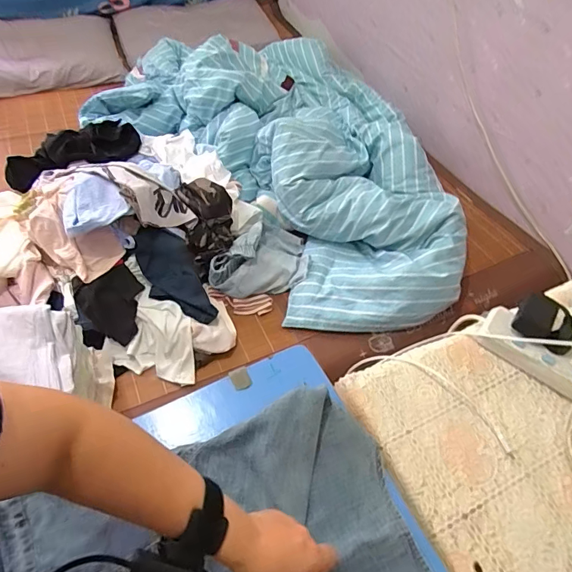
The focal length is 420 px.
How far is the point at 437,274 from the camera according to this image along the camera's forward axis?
100.7cm

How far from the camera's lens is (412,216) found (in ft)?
3.464

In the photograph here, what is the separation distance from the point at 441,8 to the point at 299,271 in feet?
3.095

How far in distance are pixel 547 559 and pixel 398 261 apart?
0.655 meters

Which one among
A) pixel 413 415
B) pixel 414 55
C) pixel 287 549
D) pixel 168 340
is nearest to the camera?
pixel 287 549

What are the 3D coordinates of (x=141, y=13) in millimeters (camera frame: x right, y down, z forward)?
(-685, -1292, 1871)

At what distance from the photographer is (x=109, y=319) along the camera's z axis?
0.949m

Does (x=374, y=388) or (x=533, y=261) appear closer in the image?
(x=374, y=388)

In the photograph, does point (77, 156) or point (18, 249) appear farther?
point (77, 156)

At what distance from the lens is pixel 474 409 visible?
609 mm

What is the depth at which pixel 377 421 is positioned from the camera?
23.23 inches

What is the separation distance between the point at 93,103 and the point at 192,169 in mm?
504

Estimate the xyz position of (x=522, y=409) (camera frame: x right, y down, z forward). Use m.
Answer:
(0.327, 0.171, 0.615)

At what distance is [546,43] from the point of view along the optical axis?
102.5 cm

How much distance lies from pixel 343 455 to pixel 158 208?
0.747 metres

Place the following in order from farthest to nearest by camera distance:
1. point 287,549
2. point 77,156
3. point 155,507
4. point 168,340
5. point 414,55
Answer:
point 414,55
point 77,156
point 168,340
point 287,549
point 155,507

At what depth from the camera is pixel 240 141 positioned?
1206mm

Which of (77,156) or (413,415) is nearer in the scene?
(413,415)

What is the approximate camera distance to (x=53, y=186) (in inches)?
38.99

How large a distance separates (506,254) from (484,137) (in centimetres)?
36.0

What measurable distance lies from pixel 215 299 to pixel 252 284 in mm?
101

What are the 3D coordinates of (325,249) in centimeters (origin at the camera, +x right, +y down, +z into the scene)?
(10.5, -10.2, 115.0)

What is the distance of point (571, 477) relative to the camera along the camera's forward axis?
1.855 feet
